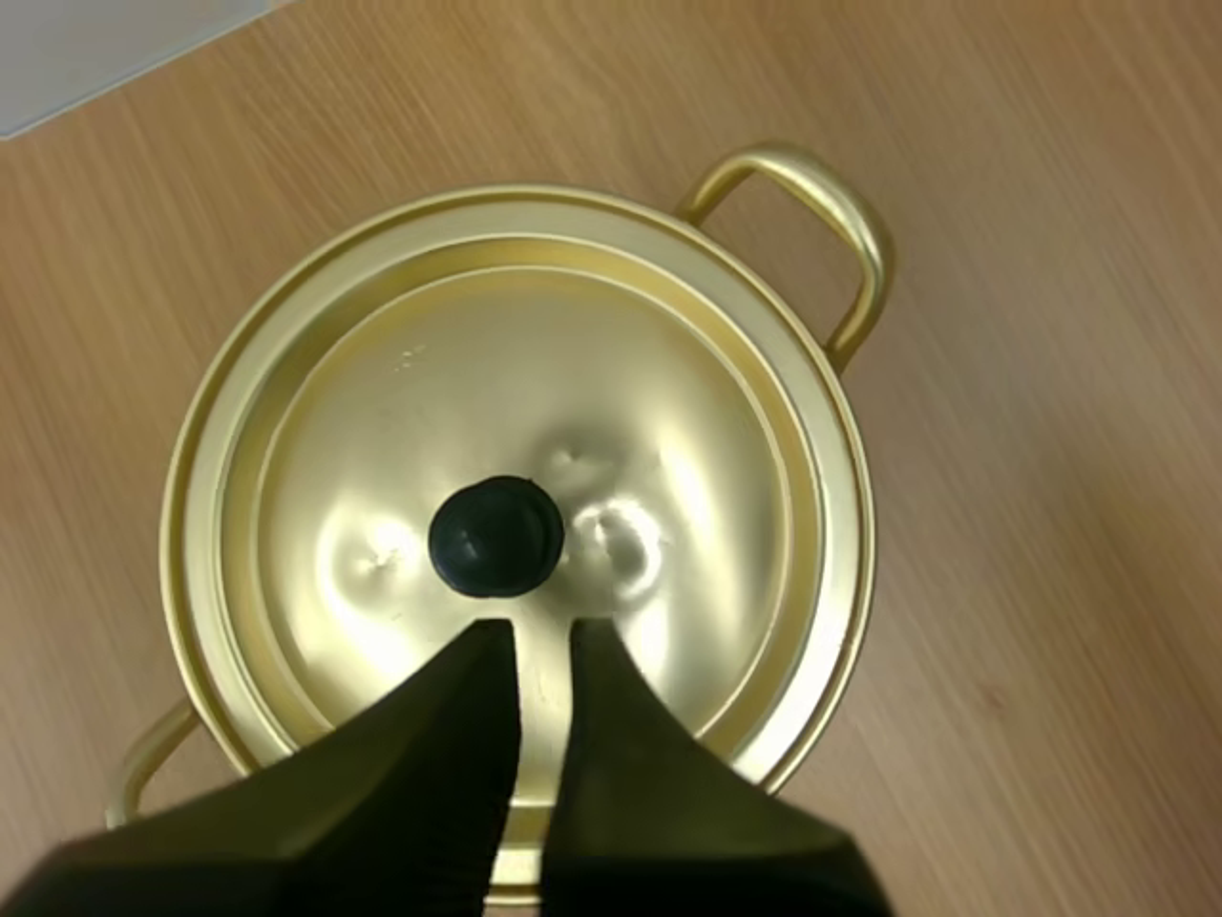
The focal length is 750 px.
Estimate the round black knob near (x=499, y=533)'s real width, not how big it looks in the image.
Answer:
It's about 2.7cm across.
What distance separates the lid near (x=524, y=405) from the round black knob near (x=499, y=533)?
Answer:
Roughly 3.8cm in a straight line.
